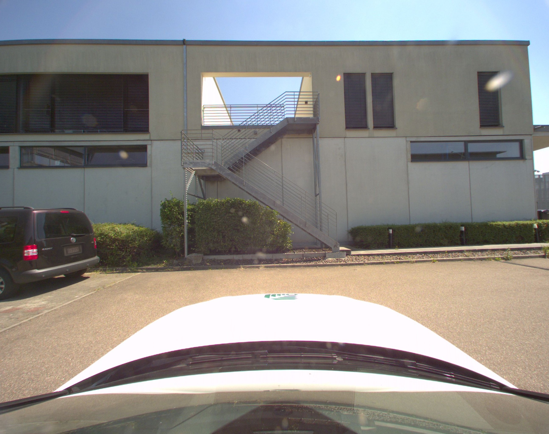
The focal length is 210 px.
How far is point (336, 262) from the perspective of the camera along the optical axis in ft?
21.1

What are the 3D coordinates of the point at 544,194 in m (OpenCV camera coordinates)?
(60.70, -4.82, 46.81)

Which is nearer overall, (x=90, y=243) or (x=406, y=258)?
(x=90, y=243)

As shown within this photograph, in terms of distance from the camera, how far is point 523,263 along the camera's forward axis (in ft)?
19.4

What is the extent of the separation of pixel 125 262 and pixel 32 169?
7.12m

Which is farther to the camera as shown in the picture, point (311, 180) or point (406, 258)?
point (311, 180)

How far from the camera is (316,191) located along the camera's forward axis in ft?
29.6

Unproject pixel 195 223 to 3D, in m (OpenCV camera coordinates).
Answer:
(-3.13, 0.29, 7.73)

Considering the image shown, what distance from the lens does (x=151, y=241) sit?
7.46 m

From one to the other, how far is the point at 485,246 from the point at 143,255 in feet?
40.3

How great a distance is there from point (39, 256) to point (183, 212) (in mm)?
3359

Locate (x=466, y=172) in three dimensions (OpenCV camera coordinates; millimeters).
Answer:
(8672, -1969, 9449)

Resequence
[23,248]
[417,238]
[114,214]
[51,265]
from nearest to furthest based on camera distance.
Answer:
[23,248] < [51,265] < [417,238] < [114,214]

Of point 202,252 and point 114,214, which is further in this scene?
point 114,214

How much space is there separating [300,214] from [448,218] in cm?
713

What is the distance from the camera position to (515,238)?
8.26 metres

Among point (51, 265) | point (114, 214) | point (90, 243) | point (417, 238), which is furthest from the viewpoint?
point (114, 214)

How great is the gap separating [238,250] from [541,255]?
9.98 metres

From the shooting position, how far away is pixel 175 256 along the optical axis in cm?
725

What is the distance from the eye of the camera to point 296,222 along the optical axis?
6.90 meters

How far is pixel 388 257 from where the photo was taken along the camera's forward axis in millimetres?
6772

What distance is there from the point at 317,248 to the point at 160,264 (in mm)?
5329

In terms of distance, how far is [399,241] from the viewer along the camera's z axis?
317 inches
